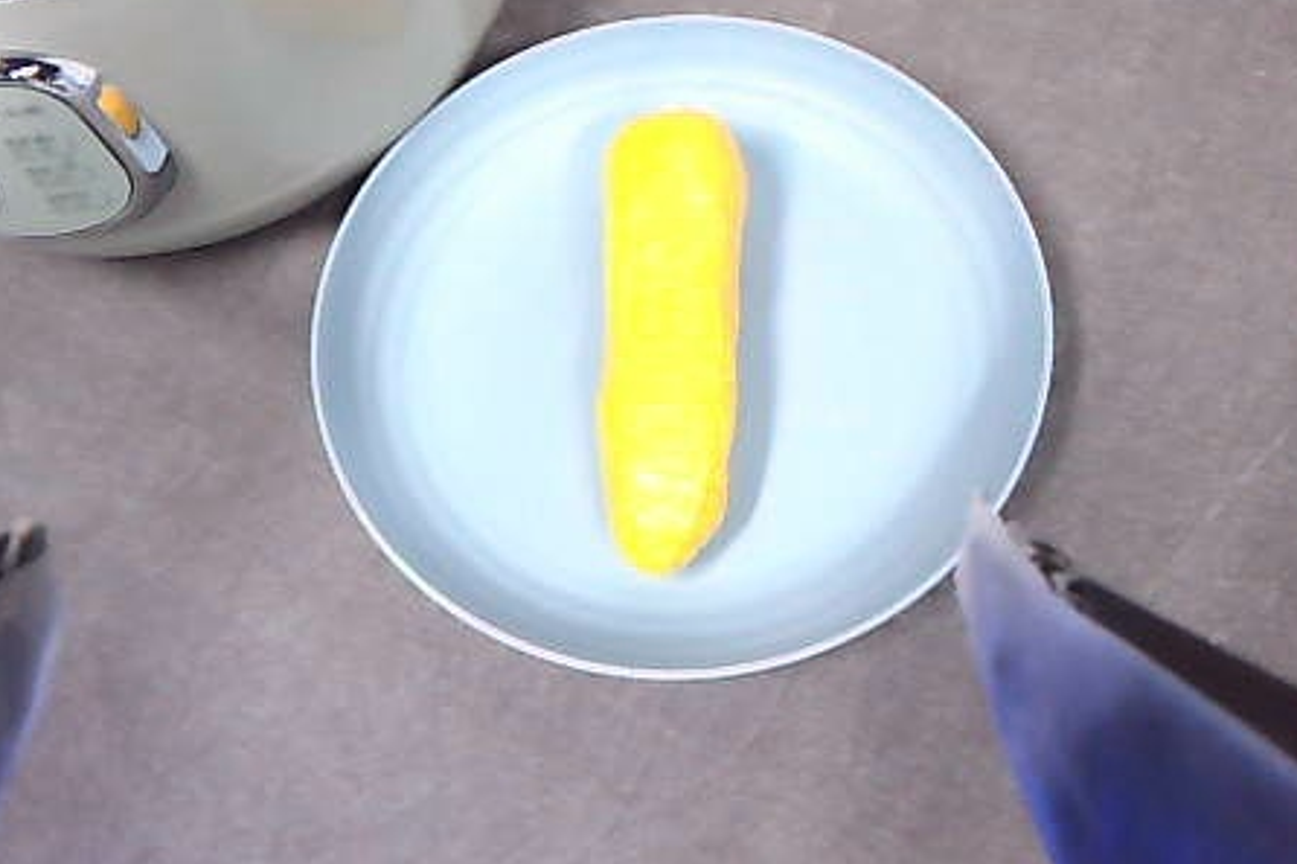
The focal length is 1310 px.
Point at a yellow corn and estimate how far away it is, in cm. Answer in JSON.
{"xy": [676, 164], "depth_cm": 36.0}
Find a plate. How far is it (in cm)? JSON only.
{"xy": [894, 347], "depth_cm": 36.3}
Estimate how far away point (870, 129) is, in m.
0.388
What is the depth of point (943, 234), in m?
0.374
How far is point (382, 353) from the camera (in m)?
0.384
